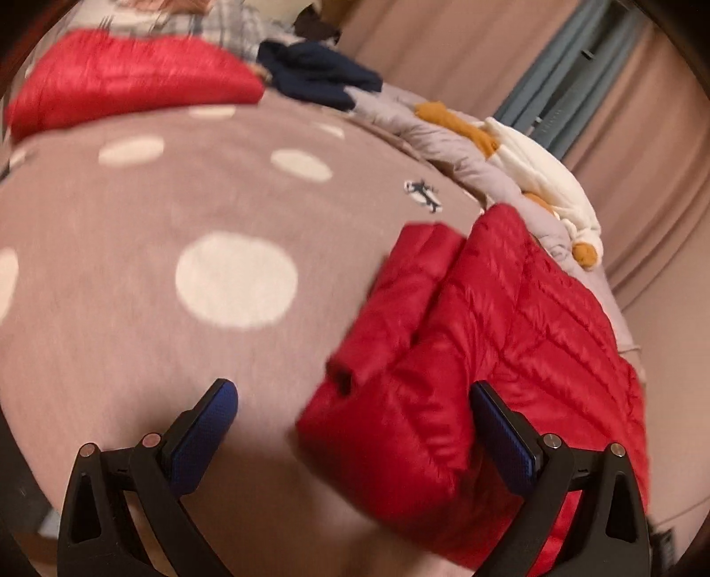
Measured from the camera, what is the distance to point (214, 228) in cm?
15.4

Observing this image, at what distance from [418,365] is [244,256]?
11.5 centimetres

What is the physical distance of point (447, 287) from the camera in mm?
137

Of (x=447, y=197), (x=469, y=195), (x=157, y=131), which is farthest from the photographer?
(x=469, y=195)

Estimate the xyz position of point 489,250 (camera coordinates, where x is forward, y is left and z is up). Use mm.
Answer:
(154, -84, 34)

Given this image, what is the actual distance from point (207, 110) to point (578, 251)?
3.011 feet

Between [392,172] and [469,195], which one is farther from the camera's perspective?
[469,195]

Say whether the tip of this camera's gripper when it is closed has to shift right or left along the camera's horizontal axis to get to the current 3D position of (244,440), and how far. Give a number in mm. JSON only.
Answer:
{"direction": "left", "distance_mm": 44}

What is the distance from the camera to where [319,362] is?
0.135m

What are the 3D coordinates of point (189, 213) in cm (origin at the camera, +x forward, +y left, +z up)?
(15.2, 11.0, 6.1)

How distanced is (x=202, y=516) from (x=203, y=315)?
92 mm

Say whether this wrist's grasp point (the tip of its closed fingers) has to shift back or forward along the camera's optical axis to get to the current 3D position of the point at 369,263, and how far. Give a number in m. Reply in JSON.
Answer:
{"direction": "forward", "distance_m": 0.072}

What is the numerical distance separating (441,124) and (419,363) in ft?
2.654

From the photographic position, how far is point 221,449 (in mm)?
89

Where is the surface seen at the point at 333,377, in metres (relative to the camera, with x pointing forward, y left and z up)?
(0.124, 0.010, -0.033)

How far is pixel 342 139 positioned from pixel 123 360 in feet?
1.400

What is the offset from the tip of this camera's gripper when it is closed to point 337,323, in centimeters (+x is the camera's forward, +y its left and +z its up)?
(2.4, 0.9, 2.5)

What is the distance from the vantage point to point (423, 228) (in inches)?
7.12

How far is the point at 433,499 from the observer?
0.249 feet

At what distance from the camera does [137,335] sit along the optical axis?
96 mm

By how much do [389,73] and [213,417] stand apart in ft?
5.357

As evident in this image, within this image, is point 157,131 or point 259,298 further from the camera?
point 157,131

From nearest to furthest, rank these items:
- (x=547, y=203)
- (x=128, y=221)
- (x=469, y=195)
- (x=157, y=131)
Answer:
1. (x=128, y=221)
2. (x=157, y=131)
3. (x=469, y=195)
4. (x=547, y=203)

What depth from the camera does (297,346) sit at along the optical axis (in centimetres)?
13.5

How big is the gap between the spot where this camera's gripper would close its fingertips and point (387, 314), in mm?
34

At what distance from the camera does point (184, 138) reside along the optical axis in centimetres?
20.7

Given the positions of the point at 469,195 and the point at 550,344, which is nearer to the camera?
the point at 550,344
